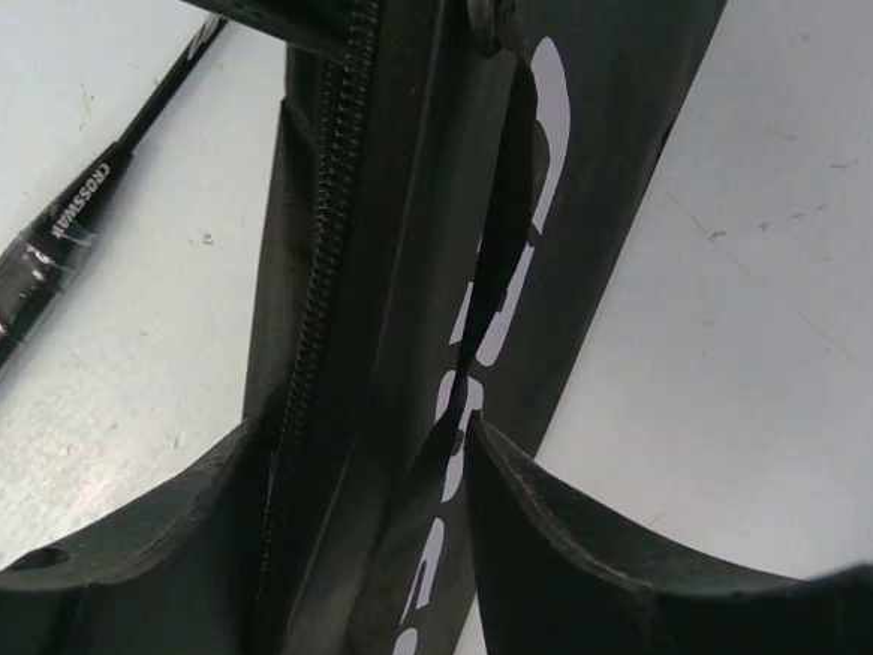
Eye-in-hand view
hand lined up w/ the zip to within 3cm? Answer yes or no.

No.

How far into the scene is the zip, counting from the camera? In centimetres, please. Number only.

10.1

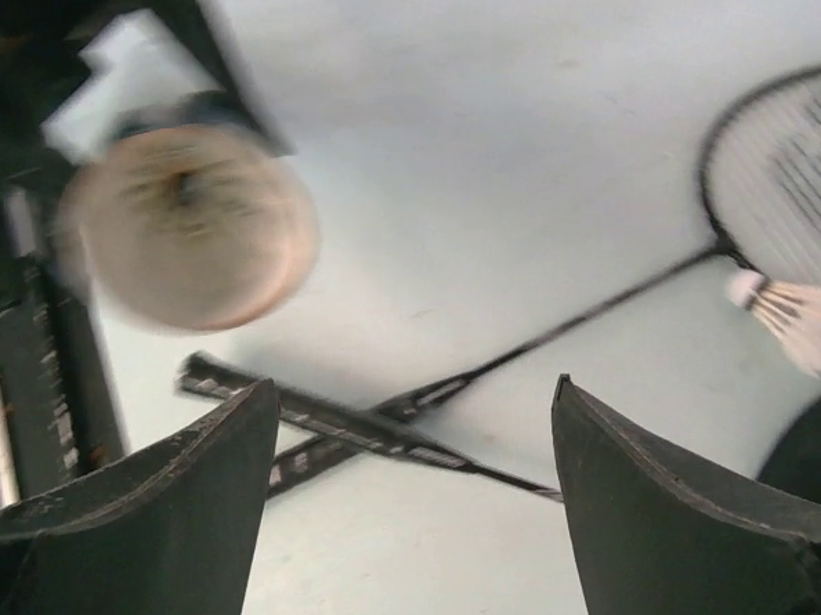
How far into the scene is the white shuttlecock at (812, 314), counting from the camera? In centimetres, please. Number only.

38.1

